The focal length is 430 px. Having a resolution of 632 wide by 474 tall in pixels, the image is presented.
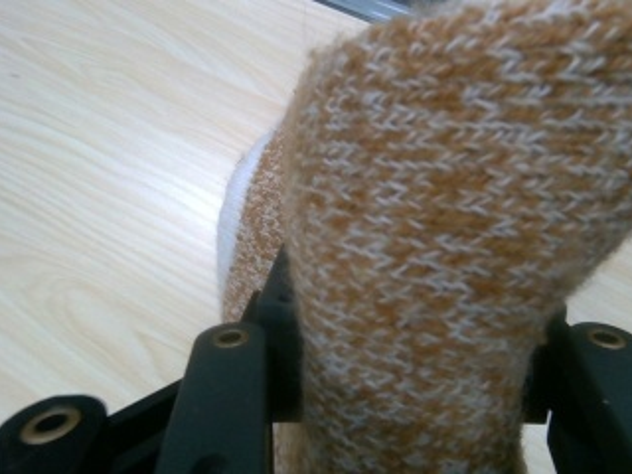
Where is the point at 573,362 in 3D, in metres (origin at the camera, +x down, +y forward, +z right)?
(0.021, 0.066, 0.042)

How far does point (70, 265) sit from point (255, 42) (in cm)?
25.3

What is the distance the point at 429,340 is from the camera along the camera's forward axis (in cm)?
6.4

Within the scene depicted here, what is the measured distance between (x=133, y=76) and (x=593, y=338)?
43.3 cm

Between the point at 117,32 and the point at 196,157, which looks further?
the point at 117,32

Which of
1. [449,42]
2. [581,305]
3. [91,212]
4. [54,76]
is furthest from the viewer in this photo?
[54,76]

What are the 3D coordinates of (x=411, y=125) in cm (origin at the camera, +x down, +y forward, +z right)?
(-1.6, 6.1, 1.4)

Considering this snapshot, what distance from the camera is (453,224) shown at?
0.197 feet

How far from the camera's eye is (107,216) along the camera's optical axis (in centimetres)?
36.4

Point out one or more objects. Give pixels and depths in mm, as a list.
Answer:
- sock [465,216]: 59 mm

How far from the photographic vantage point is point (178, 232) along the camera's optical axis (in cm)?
35.4

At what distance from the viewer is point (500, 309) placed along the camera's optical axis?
0.06 m

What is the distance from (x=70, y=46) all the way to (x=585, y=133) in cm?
48.7

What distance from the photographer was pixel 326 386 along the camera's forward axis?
7.4 centimetres

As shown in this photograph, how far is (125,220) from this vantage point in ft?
1.19

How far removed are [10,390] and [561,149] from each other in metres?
0.39

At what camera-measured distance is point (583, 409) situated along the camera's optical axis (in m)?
0.06

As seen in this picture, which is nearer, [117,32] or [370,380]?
[370,380]
